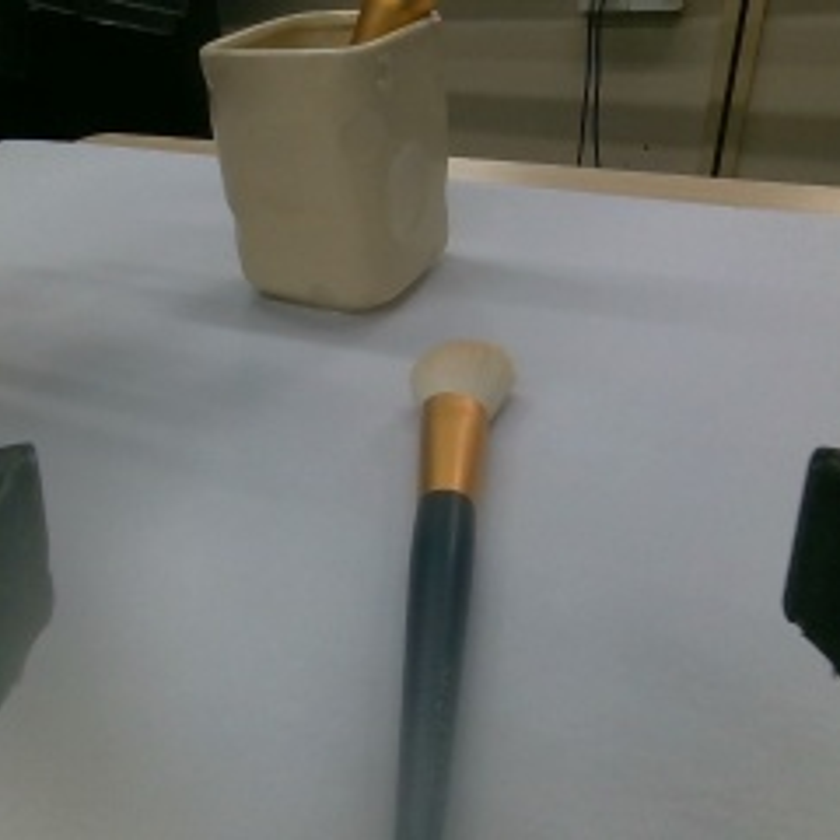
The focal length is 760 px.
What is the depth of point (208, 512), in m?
0.240
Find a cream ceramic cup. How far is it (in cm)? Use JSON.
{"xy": [327, 106], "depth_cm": 27.9}
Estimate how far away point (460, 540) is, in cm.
20.1
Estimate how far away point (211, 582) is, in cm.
21.6
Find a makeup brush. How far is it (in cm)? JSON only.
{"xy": [463, 372], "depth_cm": 25.6}
